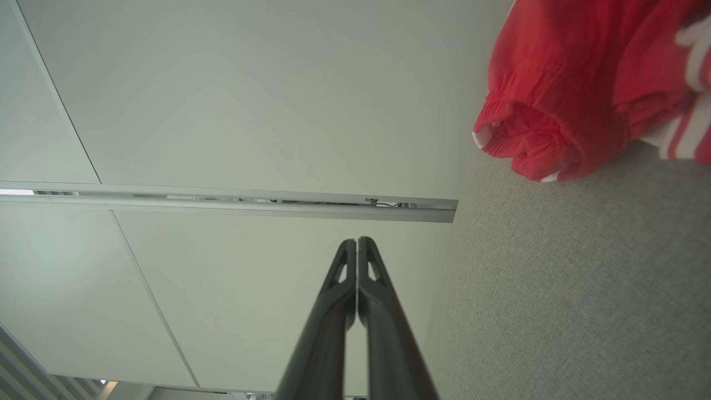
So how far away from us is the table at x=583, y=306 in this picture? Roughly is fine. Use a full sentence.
The camera depth at the table at x=583, y=306 is 17cm.
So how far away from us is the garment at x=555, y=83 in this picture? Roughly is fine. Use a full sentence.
The camera depth at the garment at x=555, y=83 is 11cm.
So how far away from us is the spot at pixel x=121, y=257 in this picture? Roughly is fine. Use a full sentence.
The camera depth at the spot at pixel x=121, y=257 is 87cm.
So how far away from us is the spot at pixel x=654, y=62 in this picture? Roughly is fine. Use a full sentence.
The camera depth at the spot at pixel x=654, y=62 is 10cm.
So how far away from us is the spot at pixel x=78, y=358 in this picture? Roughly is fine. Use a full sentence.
The camera depth at the spot at pixel x=78, y=358 is 112cm.
